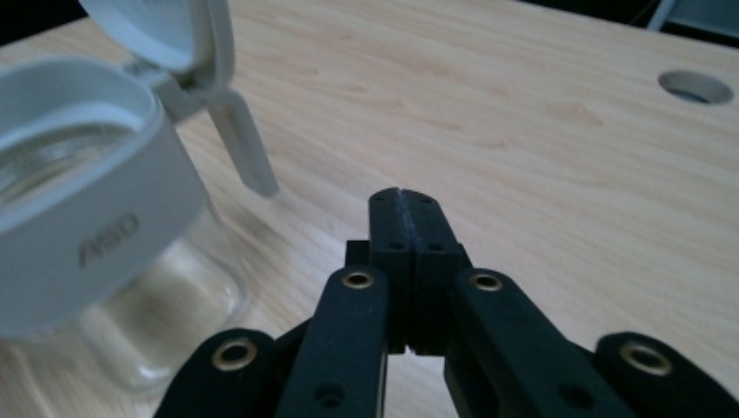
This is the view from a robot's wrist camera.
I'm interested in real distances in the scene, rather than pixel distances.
need distance pixel (556, 211) to pixel (588, 152) Pixel (588, 152) lies at a distance from pixel (556, 211) of about 6.4 centimeters.
Which one is more distant from the lens: pixel (21, 213) or pixel (605, 310)? Of the two, pixel (21, 213) and pixel (605, 310), the farther is pixel (605, 310).
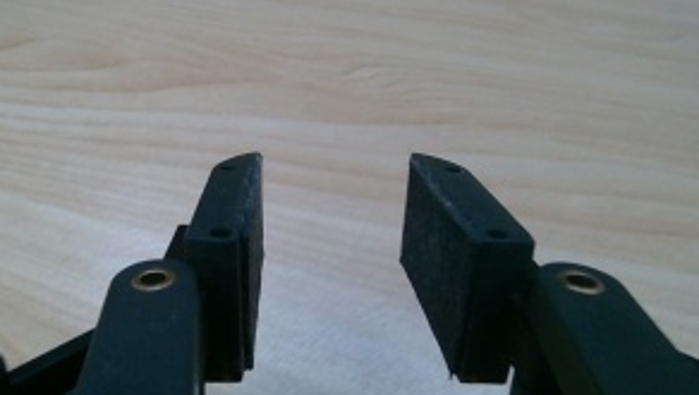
need distance pixel (446, 288) to pixel (295, 326) Pixel (295, 326) lies at a distance from pixel (446, 288) of about 7.5 centimeters.
Which one is more distant from the lens: pixel (470, 89) or pixel (118, 154)? Of the two, pixel (470, 89) and pixel (118, 154), the farther is pixel (470, 89).
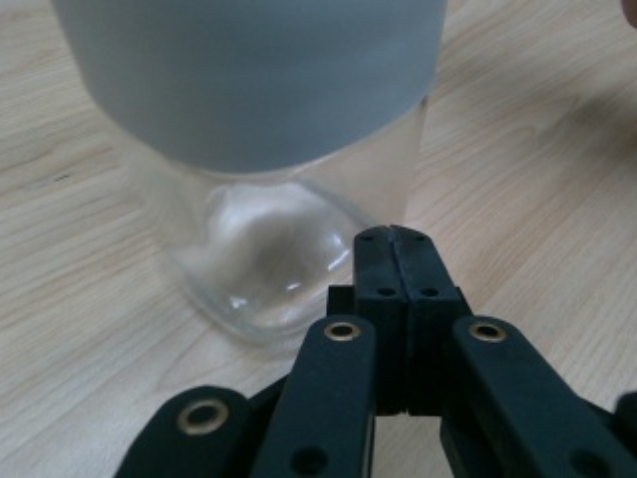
need distance pixel (430, 351) to pixel (361, 371) Pixel (361, 371) lies at a distance from pixel (430, 351) of about 2.4 centimeters.
Which one is more distant from the lens: pixel (430, 351) or pixel (134, 371)? Of the two, pixel (430, 351) and pixel (134, 371), the farther is pixel (134, 371).
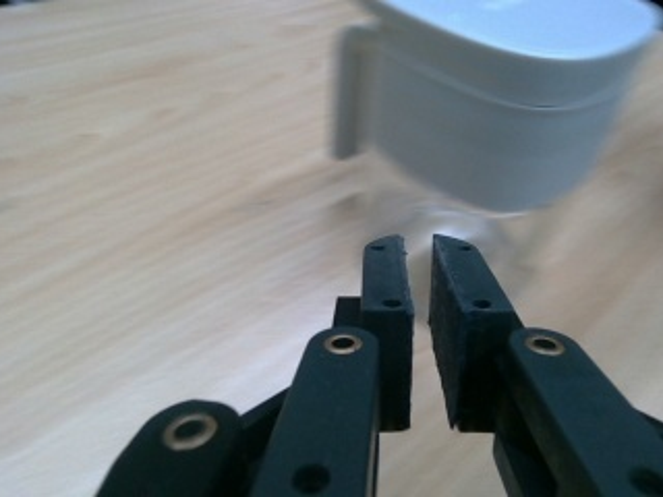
need distance pixel (334, 411) to pixel (336, 369) Pixel (336, 369) lies at a distance from pixel (334, 411) of about 0.9 centimeters.
